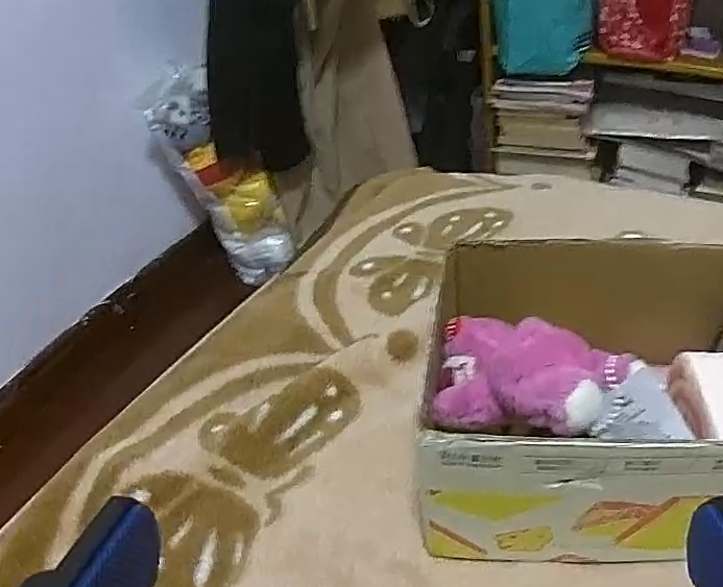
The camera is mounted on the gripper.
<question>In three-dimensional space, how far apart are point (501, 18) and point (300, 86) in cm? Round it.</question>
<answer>Roughly 40 cm.</answer>
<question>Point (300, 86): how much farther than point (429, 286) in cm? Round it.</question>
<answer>Just about 63 cm.</answer>
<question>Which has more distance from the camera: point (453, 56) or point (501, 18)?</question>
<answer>Point (453, 56) lies farther out.</answer>
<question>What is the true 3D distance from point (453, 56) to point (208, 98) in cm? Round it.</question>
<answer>51 cm or so.</answer>
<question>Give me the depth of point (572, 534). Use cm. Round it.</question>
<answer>29 cm.</answer>
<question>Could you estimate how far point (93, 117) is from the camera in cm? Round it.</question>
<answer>Its depth is about 112 cm.</answer>
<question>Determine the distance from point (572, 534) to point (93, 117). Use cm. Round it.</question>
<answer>About 113 cm.</answer>
